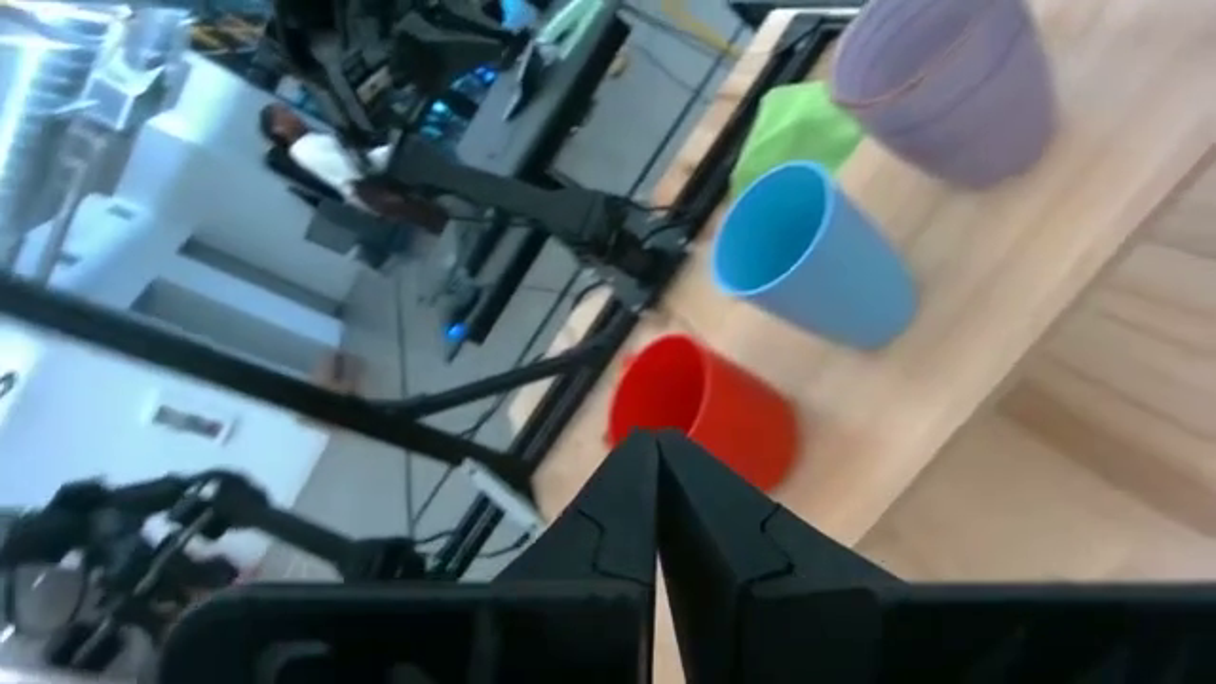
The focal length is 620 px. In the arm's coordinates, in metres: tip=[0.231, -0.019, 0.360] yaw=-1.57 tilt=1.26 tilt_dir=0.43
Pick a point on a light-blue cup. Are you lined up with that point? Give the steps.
Light-blue cup: at (808, 263)
Spot straight below the gripper: (1142, 660)
Gap right in the image ≈ -0.027 m
Gap up in the image ≈ 0.159 m
Image right, in the arm's axes = (cos(yaw), sin(yaw)) = (cos(-1.57), sin(-1.57)) = (0.001, -1.000)
Image up, in the arm's axes = (-sin(yaw), cos(yaw)) = (1.000, 0.001)
Move = gap right × image right + gap up × image up = -0.027 × (0.001, -1.000) + 0.159 × (1.000, 0.001) = (0.159, 0.027) m
Goal = tip + move = (0.231, -0.019) + (0.159, 0.027) = (0.390, 0.008) m
Length of the move = √(0.159² + 0.027²) = 0.161 m
Lined up (within 0.02 m)? 0.161 ≥ 0.02, so no
